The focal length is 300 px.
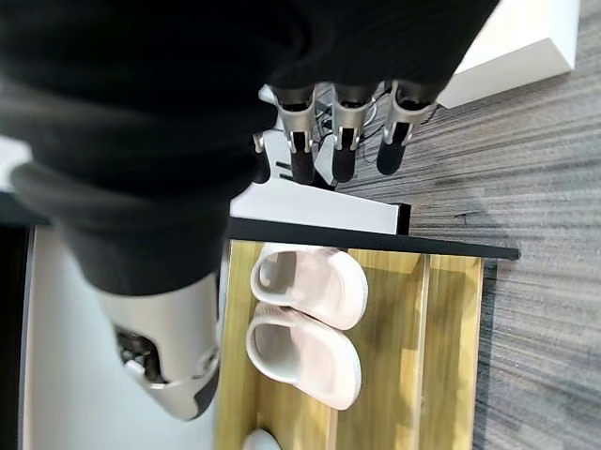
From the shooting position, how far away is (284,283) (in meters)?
0.414

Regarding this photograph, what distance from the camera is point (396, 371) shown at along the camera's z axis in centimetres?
48.0

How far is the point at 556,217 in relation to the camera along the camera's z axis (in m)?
0.524

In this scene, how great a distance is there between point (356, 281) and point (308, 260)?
9.0 cm

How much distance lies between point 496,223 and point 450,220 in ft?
0.315

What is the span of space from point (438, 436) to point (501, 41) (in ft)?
2.384

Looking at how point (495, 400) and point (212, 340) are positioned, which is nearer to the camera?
point (212, 340)

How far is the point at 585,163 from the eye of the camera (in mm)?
493

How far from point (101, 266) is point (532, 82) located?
0.787 m

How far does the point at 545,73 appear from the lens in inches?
21.00

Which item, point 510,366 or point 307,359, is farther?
point 510,366

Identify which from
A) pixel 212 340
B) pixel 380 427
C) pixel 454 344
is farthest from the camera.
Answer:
pixel 454 344

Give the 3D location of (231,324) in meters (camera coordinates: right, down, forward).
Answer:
(-0.096, 0.151, 0.515)

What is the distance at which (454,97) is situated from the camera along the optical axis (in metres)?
0.653

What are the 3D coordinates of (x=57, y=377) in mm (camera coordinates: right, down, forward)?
(-323, 196, 413)

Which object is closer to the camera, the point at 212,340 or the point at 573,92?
the point at 212,340

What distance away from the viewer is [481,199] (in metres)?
0.633

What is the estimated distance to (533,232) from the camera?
55.1cm

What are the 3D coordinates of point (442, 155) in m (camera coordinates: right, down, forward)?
(0.380, -0.204, 0.712)

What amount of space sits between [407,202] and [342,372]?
59.6cm

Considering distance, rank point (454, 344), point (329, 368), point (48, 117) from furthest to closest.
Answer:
point (454, 344), point (329, 368), point (48, 117)

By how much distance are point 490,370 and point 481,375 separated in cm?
2.4

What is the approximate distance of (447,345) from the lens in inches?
22.36
